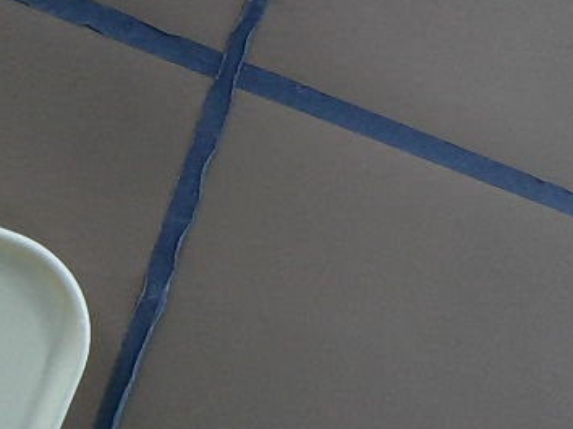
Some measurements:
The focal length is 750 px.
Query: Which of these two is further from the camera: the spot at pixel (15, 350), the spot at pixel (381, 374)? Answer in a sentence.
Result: Of the spot at pixel (15, 350) and the spot at pixel (381, 374), the more remote from the camera is the spot at pixel (381, 374).
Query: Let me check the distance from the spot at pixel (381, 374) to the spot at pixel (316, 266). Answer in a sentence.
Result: The spot at pixel (381, 374) and the spot at pixel (316, 266) sit about 4.9 cm from each other.
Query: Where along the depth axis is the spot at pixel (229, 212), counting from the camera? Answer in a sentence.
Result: The estimated depth of the spot at pixel (229, 212) from the camera is 27.2 cm.
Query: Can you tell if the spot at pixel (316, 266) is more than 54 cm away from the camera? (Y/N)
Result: N
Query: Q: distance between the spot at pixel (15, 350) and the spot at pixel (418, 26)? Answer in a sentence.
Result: The segment joining the spot at pixel (15, 350) and the spot at pixel (418, 26) has a length of 18.5 cm.
